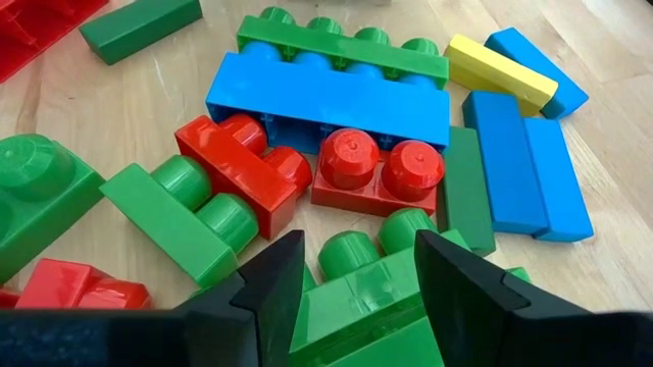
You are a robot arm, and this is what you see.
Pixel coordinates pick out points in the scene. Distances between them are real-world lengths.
The straight-line distance between point x=460, y=253 and point x=107, y=92 is 0.222 m.
Between point x=588, y=53 and point x=592, y=16, the distance is 0.051 m.
From the camera's viewpoint, the farther of point x=160, y=121 and point x=460, y=253 is point x=160, y=121.
